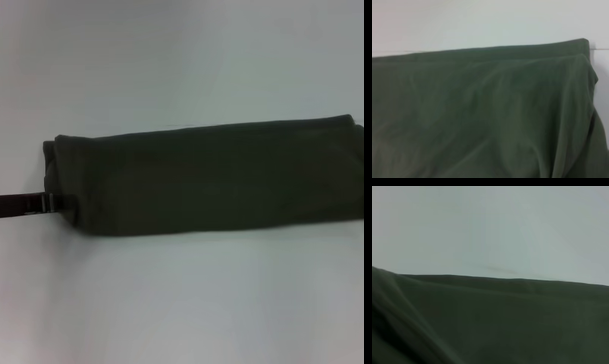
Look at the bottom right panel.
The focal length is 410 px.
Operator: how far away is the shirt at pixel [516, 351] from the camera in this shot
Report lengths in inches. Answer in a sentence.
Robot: Seen from the camera, the shirt at pixel [516, 351] lies at a depth of 12.8 in.
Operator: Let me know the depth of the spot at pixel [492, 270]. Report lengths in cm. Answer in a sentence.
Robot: The spot at pixel [492, 270] has a depth from the camera of 40.1 cm.
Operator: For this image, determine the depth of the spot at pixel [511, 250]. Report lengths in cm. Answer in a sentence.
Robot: The spot at pixel [511, 250] has a depth from the camera of 45.4 cm.
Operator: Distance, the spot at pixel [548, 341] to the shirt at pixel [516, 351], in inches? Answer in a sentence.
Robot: Between the spot at pixel [548, 341] and the shirt at pixel [516, 351], the distance is 1.7 in.
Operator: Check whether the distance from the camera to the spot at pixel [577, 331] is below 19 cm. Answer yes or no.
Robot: no
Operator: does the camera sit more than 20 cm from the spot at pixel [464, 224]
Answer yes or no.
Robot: yes
